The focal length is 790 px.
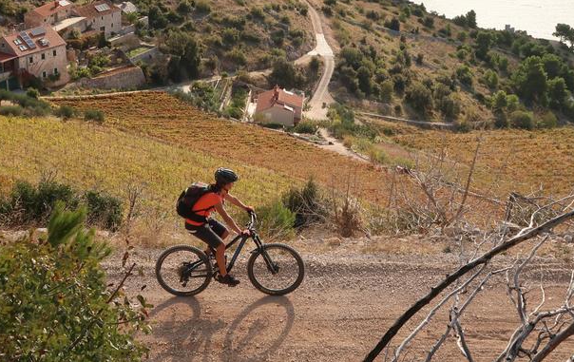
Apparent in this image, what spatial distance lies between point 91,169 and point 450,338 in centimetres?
1252

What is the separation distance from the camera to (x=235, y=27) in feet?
139

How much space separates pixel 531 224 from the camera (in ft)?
13.7

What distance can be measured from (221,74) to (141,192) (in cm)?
2278

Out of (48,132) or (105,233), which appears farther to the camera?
(48,132)

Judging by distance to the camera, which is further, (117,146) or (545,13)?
(545,13)

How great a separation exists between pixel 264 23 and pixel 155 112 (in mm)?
16567

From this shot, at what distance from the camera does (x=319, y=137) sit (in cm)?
2970

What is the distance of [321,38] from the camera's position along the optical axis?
4638 cm

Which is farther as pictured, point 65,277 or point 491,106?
point 491,106

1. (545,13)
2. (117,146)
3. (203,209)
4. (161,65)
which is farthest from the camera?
(545,13)

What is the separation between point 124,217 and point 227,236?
414 cm

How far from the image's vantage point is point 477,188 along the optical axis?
17.1 meters

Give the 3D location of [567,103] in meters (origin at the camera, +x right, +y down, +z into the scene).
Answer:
(15.53, -4.31, 43.46)

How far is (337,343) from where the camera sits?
7.42m

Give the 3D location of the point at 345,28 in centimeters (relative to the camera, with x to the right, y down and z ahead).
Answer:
(367, -960, 4917)

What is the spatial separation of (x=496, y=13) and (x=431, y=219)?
166 feet

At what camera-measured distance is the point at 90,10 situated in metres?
36.7

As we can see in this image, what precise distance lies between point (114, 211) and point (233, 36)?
30655 millimetres

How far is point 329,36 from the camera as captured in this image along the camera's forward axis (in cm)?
4716

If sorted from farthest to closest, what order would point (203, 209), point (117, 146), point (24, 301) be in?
1. point (117, 146)
2. point (203, 209)
3. point (24, 301)

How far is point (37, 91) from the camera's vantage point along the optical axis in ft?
98.5

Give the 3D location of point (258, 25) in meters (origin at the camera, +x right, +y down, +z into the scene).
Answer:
(-1.63, -8.75, 44.07)
